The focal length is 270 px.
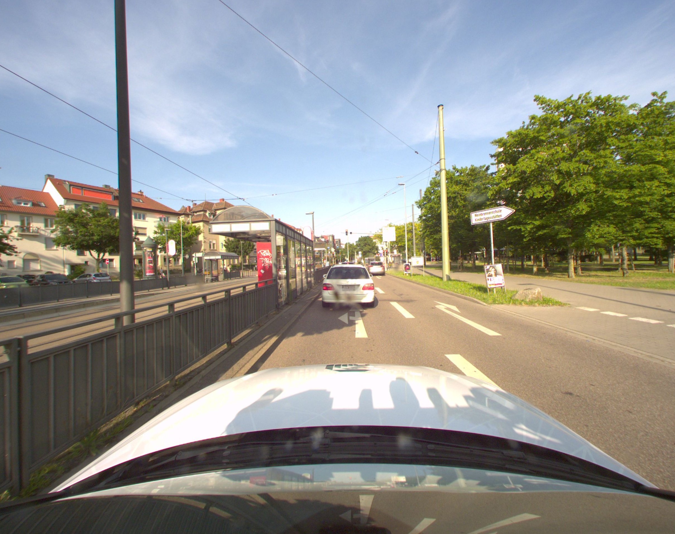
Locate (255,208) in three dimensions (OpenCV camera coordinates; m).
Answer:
(-2.27, -1.62, 7.59)

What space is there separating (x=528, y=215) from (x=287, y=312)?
1547 cm

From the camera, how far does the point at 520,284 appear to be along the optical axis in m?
13.0

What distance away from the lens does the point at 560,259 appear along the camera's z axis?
1826 inches

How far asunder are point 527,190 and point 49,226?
59.7 meters

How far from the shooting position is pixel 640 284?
10.2m

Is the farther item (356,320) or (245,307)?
(356,320)

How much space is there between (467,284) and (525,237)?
6942 millimetres

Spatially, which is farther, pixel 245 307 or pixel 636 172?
pixel 636 172

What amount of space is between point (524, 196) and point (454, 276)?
7.16 metres

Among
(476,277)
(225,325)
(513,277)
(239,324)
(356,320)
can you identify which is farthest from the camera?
(476,277)

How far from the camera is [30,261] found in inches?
1553

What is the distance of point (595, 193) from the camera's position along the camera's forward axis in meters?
14.3

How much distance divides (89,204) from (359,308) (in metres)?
45.3

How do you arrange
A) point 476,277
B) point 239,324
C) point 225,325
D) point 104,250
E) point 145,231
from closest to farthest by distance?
point 225,325
point 239,324
point 476,277
point 104,250
point 145,231

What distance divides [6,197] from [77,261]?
11.4 meters

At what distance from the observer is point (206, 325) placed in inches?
153

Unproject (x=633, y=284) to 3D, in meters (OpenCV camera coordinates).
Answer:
(11.76, 0.70, 10.43)

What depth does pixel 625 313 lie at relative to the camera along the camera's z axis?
21.0ft

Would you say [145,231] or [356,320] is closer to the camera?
[356,320]

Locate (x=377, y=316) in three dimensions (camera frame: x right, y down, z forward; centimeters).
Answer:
(116, 139, 767)

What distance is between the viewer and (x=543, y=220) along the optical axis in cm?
1451

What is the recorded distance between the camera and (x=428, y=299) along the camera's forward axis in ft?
35.2
